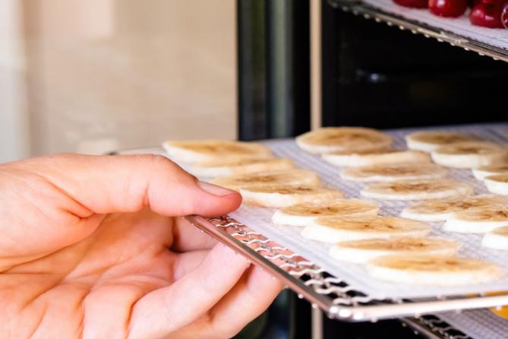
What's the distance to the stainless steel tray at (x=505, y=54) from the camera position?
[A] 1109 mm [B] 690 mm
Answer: [B]
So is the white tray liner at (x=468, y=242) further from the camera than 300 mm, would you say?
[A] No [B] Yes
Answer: [B]
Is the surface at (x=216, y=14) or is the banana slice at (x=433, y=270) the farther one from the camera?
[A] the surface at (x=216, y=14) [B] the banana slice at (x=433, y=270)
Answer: [A]
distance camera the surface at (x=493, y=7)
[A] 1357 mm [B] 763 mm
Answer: [B]
